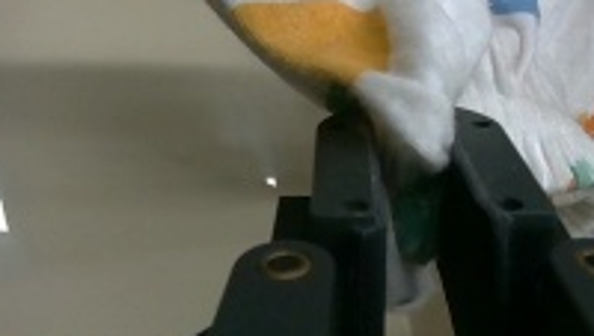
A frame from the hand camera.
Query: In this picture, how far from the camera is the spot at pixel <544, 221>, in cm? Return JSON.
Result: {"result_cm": 7.4}
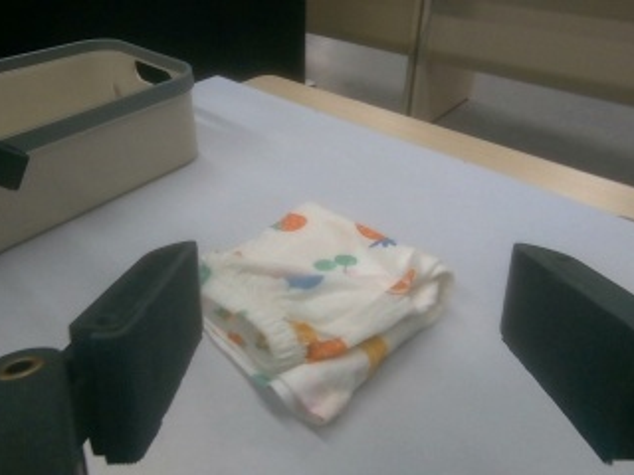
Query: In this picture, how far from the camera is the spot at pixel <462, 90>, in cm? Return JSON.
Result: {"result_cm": 212.4}
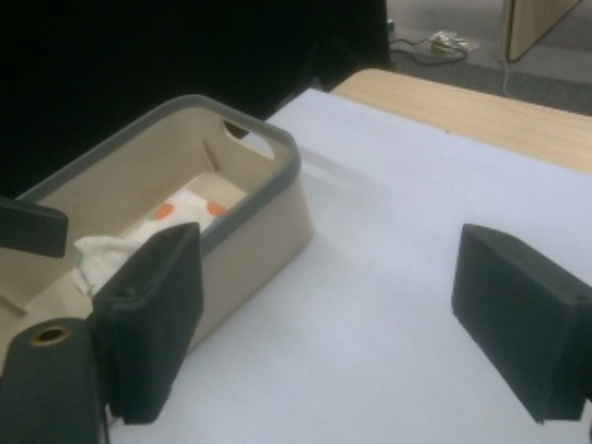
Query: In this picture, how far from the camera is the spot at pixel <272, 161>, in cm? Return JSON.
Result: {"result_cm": 34.3}
